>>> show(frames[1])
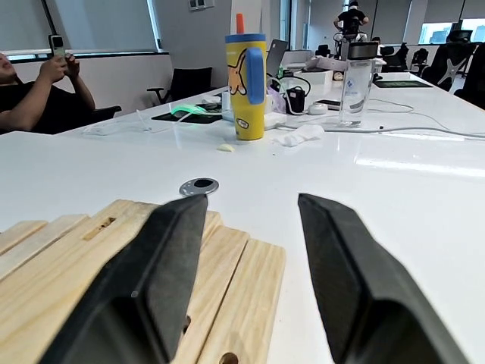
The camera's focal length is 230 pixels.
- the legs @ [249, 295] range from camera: 162 mm.
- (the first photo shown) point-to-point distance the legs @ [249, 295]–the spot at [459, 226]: 242 mm.
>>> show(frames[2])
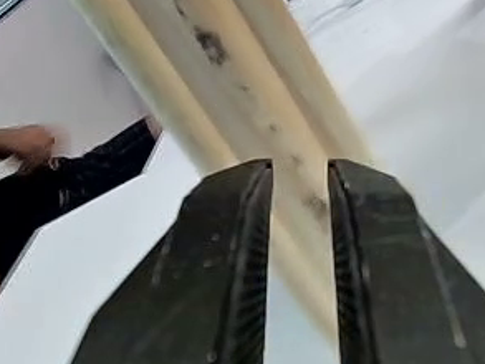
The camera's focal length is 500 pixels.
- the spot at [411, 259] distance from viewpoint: 62 mm.
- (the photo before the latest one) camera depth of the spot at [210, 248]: 204 mm.
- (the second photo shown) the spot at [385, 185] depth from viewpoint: 77 mm.
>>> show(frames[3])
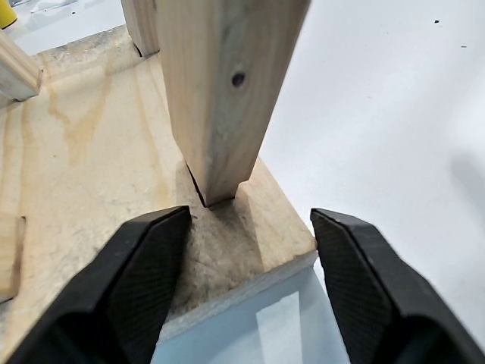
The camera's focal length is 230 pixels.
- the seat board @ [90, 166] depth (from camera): 120 mm.
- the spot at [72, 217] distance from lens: 109 mm.
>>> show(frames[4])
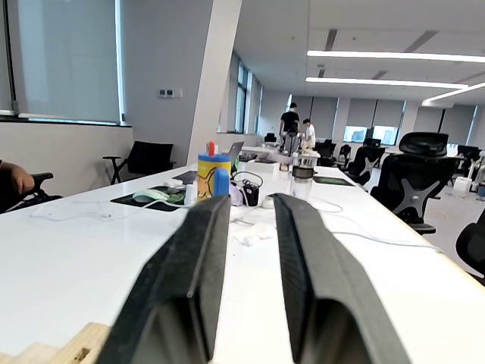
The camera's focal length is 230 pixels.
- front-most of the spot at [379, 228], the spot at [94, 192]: The spot at [379, 228].
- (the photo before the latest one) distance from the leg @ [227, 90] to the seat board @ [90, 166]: 103 mm.
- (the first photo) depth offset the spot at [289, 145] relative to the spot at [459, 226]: 249 mm.
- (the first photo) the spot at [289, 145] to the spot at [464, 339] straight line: 401 mm.
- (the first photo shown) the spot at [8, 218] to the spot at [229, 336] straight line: 345 mm.
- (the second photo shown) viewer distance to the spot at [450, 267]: 61 mm.
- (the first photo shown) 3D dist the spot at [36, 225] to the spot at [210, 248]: 195 mm.
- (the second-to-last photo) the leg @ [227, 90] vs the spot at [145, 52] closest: The leg @ [227, 90].
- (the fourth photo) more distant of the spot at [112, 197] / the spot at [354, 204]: The spot at [354, 204].
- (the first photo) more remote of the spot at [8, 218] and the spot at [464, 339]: The spot at [8, 218].
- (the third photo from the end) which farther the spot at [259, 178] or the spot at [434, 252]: The spot at [259, 178].
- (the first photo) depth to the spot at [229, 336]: 139 mm.
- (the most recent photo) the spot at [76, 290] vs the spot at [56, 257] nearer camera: The spot at [76, 290].
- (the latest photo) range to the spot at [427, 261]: 551 mm.
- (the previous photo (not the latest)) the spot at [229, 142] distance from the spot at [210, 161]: 9 mm.
